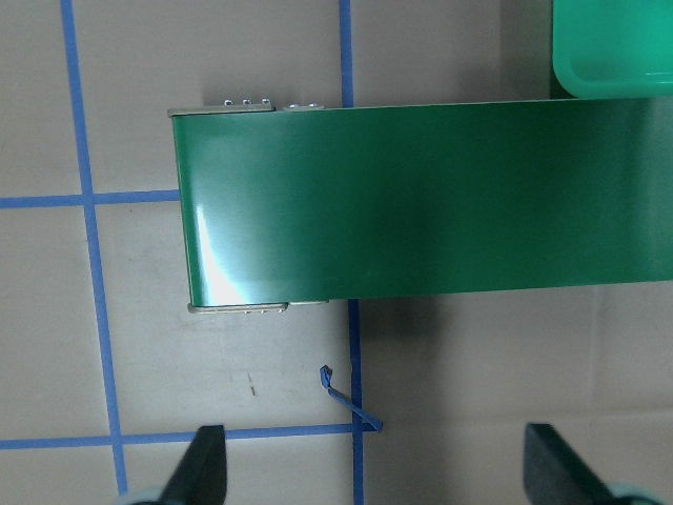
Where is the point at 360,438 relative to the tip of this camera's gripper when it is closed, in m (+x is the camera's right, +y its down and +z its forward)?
(0.007, 0.130, 0.331)

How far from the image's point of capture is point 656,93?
41.6 centimetres

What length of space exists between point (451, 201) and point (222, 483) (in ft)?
0.95

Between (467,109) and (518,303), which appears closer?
(467,109)

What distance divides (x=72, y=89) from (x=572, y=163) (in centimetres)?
42.9

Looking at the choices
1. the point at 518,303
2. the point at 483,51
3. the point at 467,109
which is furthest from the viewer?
the point at 518,303

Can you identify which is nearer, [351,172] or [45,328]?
[351,172]

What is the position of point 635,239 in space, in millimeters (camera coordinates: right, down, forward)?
(238, -10, 392)

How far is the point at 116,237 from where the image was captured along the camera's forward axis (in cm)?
45.1

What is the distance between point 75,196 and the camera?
44.4 cm

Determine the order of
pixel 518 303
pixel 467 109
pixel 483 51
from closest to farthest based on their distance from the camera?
pixel 467 109 → pixel 483 51 → pixel 518 303

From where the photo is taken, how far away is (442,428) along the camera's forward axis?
49.3 cm

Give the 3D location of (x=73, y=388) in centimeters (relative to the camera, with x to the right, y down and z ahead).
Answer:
(-26.1, 13.3, 47.3)

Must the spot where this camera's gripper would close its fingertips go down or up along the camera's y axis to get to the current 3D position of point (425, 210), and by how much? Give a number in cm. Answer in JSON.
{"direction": "up", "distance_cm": 9.1}

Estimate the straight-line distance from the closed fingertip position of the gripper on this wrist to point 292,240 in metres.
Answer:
0.24

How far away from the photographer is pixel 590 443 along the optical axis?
0.50 meters

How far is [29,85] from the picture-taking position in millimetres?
427

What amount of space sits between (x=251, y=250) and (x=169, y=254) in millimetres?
115

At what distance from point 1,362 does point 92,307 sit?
10.6 cm

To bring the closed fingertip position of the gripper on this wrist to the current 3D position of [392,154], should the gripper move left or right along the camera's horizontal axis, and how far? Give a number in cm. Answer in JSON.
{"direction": "right", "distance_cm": 2.8}

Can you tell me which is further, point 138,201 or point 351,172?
point 138,201

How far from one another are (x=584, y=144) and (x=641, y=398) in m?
0.29

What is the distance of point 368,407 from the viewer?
486 millimetres

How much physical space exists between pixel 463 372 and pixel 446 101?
262 millimetres

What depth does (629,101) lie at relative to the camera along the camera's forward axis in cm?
37.4

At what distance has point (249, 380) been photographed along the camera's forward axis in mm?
478

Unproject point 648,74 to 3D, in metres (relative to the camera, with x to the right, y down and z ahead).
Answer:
(0.280, -0.162, 0.441)
